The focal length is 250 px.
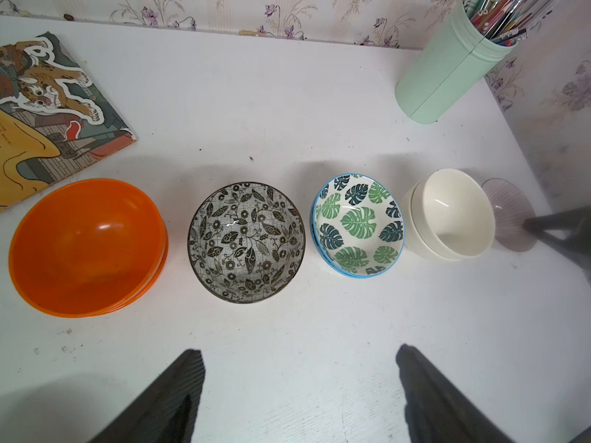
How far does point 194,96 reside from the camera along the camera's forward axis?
37.3 centimetres

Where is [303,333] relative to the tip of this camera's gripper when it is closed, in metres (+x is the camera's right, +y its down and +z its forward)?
(0.008, 0.081, 0.216)

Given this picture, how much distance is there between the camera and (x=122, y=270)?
10.22 inches

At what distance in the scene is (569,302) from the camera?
437mm

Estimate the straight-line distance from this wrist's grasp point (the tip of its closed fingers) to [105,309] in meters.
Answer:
0.19

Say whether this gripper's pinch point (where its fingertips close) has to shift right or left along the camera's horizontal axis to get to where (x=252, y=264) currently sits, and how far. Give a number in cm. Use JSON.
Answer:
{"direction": "left", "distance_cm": 5.2}

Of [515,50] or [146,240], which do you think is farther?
[515,50]

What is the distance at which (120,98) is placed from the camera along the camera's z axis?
13.56 inches

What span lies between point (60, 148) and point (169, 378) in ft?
1.14

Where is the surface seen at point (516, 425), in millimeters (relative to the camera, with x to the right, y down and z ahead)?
(311, 269, 345)

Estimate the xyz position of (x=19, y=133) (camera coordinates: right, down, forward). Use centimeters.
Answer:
(-31.5, -9.5, 29.2)

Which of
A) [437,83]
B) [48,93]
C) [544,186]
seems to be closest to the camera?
[48,93]

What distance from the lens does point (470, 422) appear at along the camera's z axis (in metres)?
0.06

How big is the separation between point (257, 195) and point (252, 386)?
0.20 metres

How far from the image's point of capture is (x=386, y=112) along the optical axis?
0.46 meters

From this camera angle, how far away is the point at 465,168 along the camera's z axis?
47.2cm

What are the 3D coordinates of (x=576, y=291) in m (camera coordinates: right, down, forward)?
(0.522, 0.121, 0.450)

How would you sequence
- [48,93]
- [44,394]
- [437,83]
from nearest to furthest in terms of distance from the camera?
[44,394]
[48,93]
[437,83]

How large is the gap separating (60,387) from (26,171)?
0.715 ft

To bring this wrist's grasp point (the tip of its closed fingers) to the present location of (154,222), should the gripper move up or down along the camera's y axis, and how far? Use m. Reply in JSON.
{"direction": "up", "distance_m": 0.049}

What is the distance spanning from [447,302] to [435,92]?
327mm

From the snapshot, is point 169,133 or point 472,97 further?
point 472,97

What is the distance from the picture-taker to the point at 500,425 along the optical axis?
1.113ft

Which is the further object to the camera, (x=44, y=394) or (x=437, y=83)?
(x=437, y=83)

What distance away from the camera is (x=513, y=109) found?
0.62 meters

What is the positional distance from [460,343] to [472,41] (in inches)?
16.00

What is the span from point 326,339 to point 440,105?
1.376 feet
